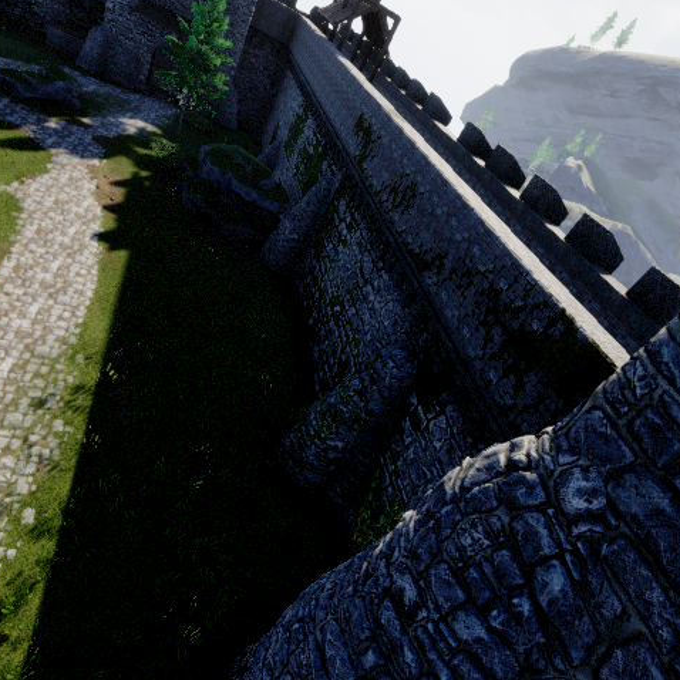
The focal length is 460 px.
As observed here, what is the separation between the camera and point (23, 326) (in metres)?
15.3

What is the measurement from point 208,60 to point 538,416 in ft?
101

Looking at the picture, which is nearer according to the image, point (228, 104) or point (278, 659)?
point (278, 659)

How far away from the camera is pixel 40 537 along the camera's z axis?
11.2 metres

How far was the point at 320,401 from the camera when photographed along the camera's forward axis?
15342 millimetres

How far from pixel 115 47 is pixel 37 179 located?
20494 mm

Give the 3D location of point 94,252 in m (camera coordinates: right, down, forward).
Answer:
(-10.53, -3.80, 19.71)

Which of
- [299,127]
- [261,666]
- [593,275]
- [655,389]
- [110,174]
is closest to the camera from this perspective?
[655,389]

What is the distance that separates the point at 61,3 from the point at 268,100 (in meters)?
17.1

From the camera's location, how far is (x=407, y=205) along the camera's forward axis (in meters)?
15.0

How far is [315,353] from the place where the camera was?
67.9ft

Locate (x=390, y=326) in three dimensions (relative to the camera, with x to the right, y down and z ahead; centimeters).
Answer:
(173, -48, 1536)

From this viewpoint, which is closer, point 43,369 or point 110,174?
point 43,369

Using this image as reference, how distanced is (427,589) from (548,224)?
12.9 meters

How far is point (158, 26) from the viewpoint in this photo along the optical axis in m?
34.8

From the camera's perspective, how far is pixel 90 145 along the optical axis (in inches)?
1037

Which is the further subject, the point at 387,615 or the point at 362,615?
the point at 362,615

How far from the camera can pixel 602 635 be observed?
15.0ft

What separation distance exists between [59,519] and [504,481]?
35.9ft

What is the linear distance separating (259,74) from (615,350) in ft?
139

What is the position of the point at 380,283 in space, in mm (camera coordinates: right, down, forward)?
(1507, -2085, 16574)

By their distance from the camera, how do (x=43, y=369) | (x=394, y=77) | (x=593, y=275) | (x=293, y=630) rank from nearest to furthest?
1. (x=293, y=630)
2. (x=593, y=275)
3. (x=43, y=369)
4. (x=394, y=77)

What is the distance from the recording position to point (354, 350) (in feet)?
56.8
